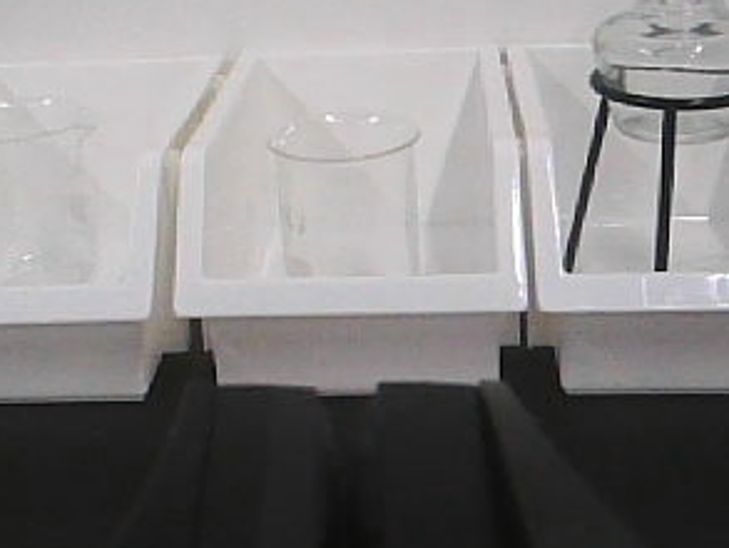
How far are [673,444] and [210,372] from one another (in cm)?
21.2

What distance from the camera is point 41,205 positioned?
0.696 meters

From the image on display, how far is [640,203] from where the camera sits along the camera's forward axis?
0.635 meters

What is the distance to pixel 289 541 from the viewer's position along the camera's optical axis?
0.090 metres

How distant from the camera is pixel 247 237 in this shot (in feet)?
1.902

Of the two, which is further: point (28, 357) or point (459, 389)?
point (28, 357)

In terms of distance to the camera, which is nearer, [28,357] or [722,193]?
[28,357]

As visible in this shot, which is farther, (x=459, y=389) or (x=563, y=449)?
(x=563, y=449)

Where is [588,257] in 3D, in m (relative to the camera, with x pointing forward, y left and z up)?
(0.605, -0.109, 0.008)

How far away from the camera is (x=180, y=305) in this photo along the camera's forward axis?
532 millimetres

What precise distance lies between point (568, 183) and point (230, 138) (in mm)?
187

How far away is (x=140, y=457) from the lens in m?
0.533

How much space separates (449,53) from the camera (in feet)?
2.316

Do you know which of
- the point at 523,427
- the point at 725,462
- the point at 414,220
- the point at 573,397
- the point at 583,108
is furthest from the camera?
the point at 583,108

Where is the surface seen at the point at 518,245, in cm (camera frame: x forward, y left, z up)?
(53.0, -6.6, 1.2)

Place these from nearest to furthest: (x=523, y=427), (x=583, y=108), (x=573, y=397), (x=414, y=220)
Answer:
(x=523, y=427) < (x=573, y=397) < (x=414, y=220) < (x=583, y=108)

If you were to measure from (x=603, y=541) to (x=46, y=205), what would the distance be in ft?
2.107

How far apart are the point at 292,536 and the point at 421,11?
638 mm

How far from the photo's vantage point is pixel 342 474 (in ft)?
0.332

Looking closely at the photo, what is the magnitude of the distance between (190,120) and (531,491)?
529 millimetres

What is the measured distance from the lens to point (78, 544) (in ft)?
1.577

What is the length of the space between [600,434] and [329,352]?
0.122m

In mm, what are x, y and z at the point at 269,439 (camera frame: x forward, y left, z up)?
(104, 8, -14)
